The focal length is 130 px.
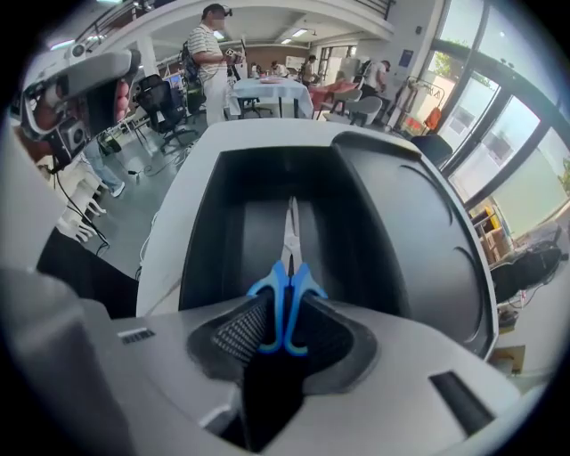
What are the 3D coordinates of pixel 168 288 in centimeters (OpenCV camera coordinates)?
(-14.0, 7.0, 12.0)

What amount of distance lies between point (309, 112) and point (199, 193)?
4.446 ft

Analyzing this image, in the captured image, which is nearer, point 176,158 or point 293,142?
point 293,142

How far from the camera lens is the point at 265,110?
215.8 cm

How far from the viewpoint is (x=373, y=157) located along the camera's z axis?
0.113m

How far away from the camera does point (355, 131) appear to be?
308 millimetres

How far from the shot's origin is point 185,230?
5.98 inches

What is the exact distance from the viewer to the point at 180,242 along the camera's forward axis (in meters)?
0.144

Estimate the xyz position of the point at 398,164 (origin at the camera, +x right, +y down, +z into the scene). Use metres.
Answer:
(0.121, -0.071, 0.113)

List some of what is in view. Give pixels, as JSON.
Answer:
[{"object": "box tray", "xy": [213, 236]}, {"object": "blades", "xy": [290, 227]}, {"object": "blue handles", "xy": [287, 298]}, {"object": "lid", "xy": [406, 231]}]

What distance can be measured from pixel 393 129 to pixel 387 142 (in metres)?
4.323

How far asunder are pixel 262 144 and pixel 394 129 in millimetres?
4315

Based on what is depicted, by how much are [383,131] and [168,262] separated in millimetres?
4119

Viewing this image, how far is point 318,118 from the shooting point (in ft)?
6.084

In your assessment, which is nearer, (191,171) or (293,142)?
(191,171)

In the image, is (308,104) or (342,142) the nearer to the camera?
(342,142)

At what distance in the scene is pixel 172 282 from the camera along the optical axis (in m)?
0.123

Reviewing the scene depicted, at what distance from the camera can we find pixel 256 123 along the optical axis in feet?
0.952
